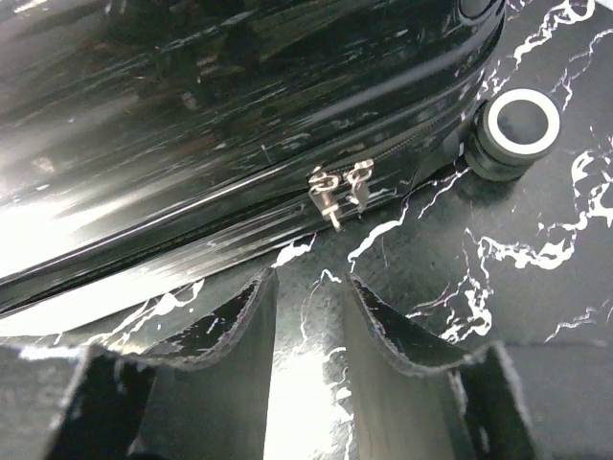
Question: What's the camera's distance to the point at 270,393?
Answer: Approximately 27.2 cm.

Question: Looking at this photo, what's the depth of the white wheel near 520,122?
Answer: The white wheel near 520,122 sits about 25.1 cm away.

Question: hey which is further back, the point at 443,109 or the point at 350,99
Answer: Probably the point at 443,109.

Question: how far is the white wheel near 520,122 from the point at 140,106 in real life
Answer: About 24.0 cm apart.

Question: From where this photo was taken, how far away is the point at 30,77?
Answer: That's 9.7 cm.

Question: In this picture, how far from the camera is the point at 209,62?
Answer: Depth: 11.1 cm.

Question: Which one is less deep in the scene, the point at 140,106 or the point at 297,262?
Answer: The point at 140,106, it seems.

